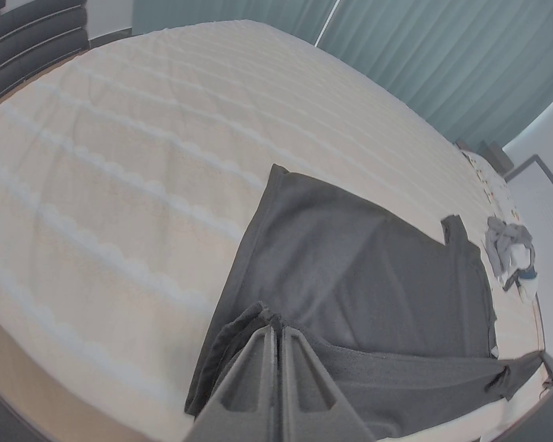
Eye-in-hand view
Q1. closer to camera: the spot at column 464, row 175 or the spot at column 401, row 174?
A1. the spot at column 401, row 174

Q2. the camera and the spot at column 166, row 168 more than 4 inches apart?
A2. yes

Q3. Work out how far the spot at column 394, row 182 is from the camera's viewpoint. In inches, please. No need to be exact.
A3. approximately 16 inches

